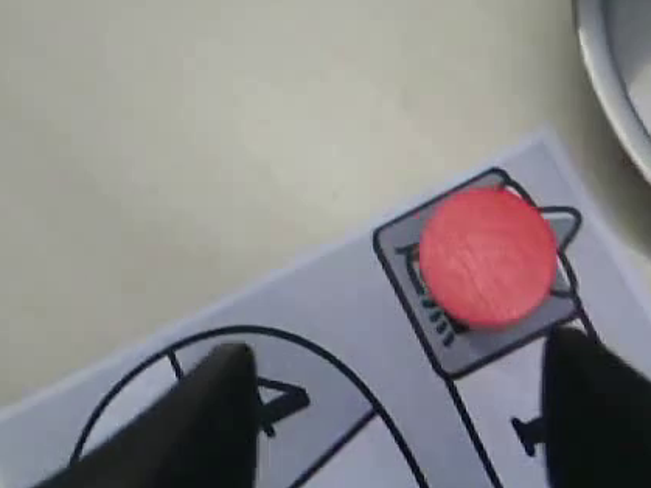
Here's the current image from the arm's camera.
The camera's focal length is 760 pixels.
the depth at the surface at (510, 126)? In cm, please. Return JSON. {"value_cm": 24.6}
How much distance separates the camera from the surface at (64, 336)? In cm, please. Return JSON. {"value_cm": 26.6}
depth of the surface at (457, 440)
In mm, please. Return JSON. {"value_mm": 235}
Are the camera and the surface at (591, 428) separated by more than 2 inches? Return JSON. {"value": true}
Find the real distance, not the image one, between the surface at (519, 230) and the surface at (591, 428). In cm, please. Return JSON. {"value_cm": 9.6}
